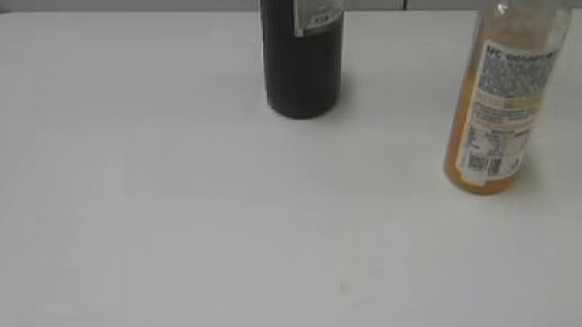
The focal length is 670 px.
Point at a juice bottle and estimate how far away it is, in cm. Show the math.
Pixel: (522, 30)
Edge pixels: (470, 57), (547, 82)
Apparent size = √((547 - 470)² + (82 - 57)²) = 81 px
True size ≈ 4.6 cm
Distance from the camera = focal length × true size / apparent size = 670 × 4.6 / 81 = 38.0 cm
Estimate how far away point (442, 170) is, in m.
0.484
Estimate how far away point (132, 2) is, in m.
0.605
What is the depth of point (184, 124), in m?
0.516
